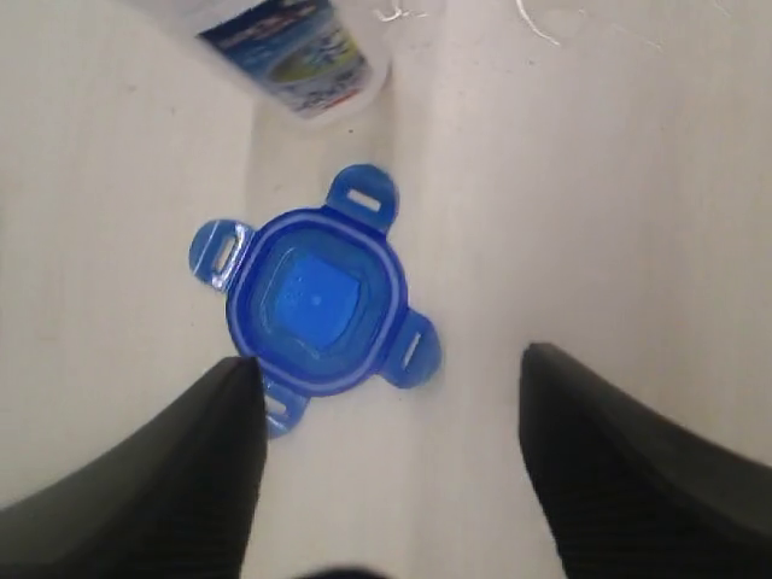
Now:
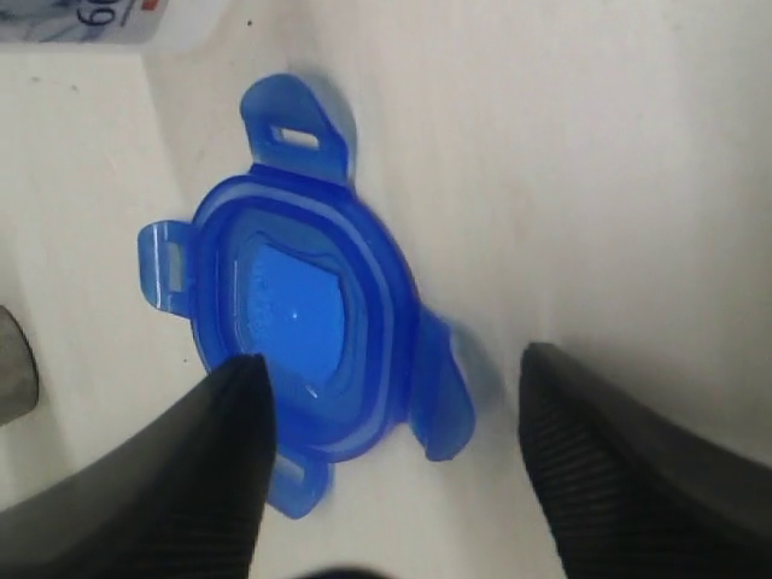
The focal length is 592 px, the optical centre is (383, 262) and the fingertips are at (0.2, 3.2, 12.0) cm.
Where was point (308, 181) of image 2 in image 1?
[361, 225]
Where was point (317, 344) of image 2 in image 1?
[328, 322]
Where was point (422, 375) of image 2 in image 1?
[401, 345]
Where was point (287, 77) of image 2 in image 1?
[376, 168]
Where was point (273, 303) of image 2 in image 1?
[301, 291]
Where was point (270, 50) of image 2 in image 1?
[362, 150]
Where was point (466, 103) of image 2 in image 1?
[468, 211]
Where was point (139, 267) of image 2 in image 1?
[191, 246]
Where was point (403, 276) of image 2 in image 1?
[404, 289]
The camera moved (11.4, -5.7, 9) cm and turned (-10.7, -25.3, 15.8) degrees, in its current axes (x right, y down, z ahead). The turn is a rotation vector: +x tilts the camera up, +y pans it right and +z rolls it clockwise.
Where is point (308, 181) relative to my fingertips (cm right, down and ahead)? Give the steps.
Match in image 1: (361, 225)
Lens distortion: small
Without the rotation = (361, 225) rotated by (10.7, 25.3, -15.8) degrees = (609, 72)
Parallax in x = 609 - 308 = 301 px
Pixels from centre = 609 - 383 = 226 px
Depth = (focal length × move right - pixels from centre × move ahead) / parallax = (592 × 11.4 - 226 × 9) / 301 = (6748.8 - 2034) / 301 = 4714.8 / 301 = 15.7 cm
Right of the camera = (x - centre x) × depth / focal length = (308 - 383) × 15.7 / 592 = -2.0 cm
Down from the camera = (y - centre y) × depth / focal length = (181 - 262) × 15.7 / 592 = -2.1 cm
From the fingertips = (right, down, depth) - fingertips = (-2.0, -2.1, 15.7) - (0.2, 3.2, 12.0) = (-2.2, -5.3, 3.7) cm
Is that point where the fingertips would close? no
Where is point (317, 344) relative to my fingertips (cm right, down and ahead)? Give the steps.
Match in image 1: (328, 322)
Lens distortion: small
Without the rotation = (328, 322) rotated by (10.7, 25.3, -15.8) degrees = (600, 186)
Parallax in x = 600 - 317 = 283 px
Pixels from centre = 600 - 383 = 217 px
Depth = (focal length × move right - pixels from centre × move ahead) / parallax = (592 × 11.4 - 217 × 9) / 283 = (6748.8 - 1953) / 283 = 4795.8 / 283 = 16.9 cm
Right of the camera = (x - centre x) × depth / focal length = (317 - 383) × 16.9 / 592 = -1.9 cm
Down from the camera = (y - centre y) × depth / focal length = (344 - 262) × 16.9 / 592 = 2.3 cm
From the fingertips = (right, down, depth) - fingertips = (-1.9, 2.3, 16.9) - (0.2, 3.2, 12.0) = (-2.1, -0.9, 4.9) cm
Is that point where the fingertips would close? no
